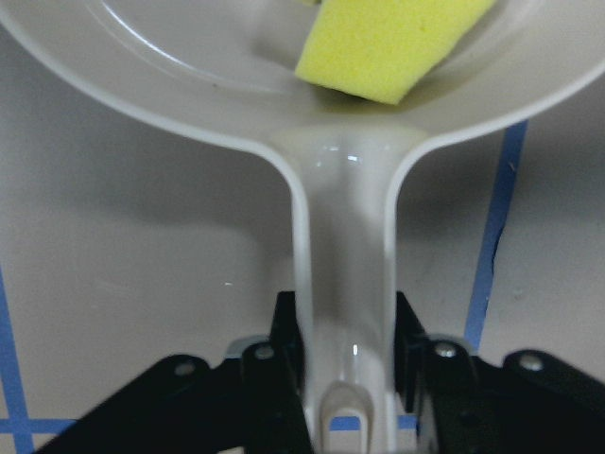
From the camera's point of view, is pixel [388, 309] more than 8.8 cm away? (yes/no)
Yes

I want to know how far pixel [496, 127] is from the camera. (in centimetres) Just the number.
13.6

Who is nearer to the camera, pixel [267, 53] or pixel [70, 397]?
pixel [267, 53]

